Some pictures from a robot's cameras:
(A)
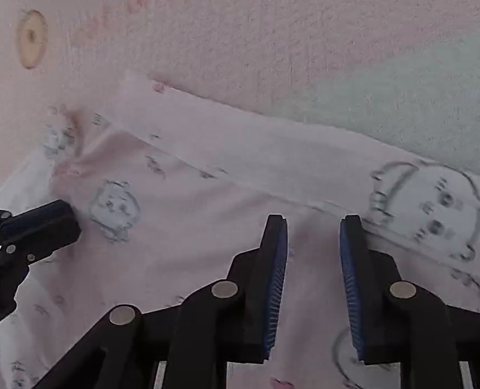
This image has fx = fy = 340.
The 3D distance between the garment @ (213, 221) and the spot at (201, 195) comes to 1.5 cm.
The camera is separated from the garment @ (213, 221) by 15.7 cm.
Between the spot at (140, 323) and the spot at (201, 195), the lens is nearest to the spot at (140, 323).
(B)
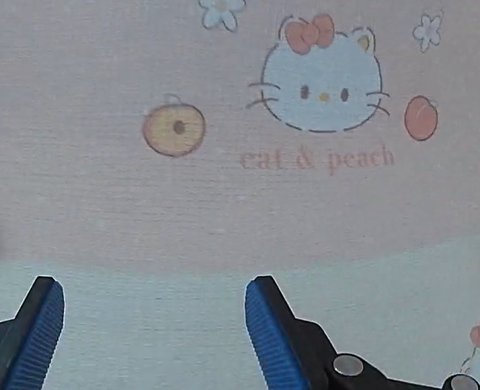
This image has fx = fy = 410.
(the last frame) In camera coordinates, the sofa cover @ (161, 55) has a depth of 42.4 cm.
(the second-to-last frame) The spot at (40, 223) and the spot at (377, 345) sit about 20.0 cm from each other.
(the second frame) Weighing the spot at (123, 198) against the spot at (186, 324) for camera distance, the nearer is the spot at (186, 324).
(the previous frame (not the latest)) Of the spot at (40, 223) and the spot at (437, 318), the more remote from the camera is the spot at (40, 223).
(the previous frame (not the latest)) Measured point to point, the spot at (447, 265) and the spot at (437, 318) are 5.9 cm apart.
